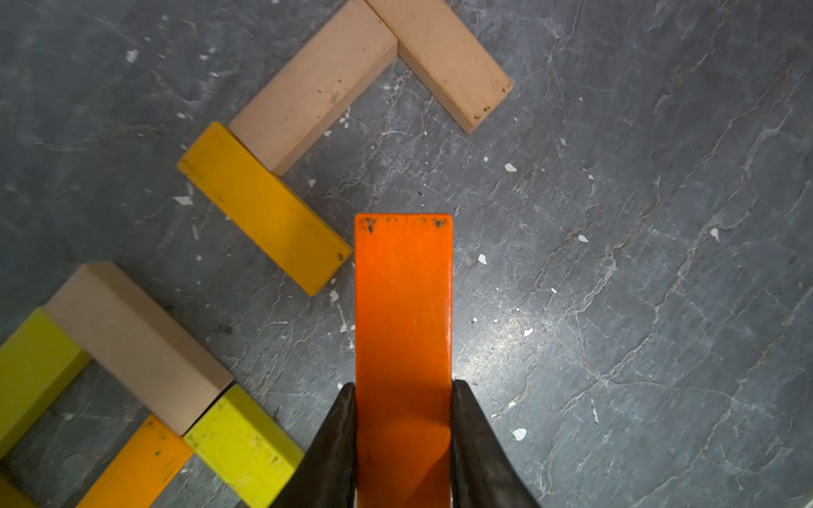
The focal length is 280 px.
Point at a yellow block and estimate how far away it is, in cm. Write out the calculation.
Position in the image: (263, 206)
Edges: (195, 142), (334, 274)
Span in pixels = √((334 - 195)² + (274 - 142)²) = 192 px
Real span ≈ 8.8 cm
Distance from the camera = focal length × real span / span in pixels = 280 × 8.8 / 192 = 12.8 cm
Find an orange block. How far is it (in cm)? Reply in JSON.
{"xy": [403, 316], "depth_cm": 7.7}
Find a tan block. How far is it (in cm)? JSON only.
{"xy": [314, 84], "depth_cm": 13.7}
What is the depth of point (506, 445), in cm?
16.0
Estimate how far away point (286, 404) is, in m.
0.155
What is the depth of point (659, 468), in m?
0.164
